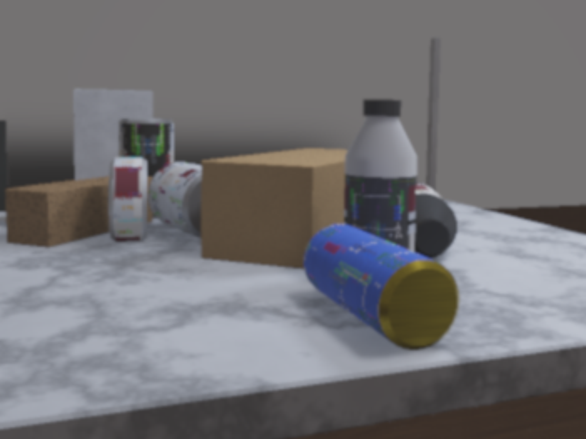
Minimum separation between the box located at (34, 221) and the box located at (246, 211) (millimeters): 156 mm
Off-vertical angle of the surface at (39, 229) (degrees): 0 degrees
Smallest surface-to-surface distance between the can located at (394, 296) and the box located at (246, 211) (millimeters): 73 mm
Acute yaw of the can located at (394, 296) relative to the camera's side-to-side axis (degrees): 71 degrees
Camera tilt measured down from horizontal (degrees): 9 degrees
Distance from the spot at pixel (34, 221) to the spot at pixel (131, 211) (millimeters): 94 mm
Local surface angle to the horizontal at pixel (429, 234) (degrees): 90 degrees
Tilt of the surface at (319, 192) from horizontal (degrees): 90 degrees
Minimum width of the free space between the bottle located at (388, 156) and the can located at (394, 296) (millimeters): 6 mm
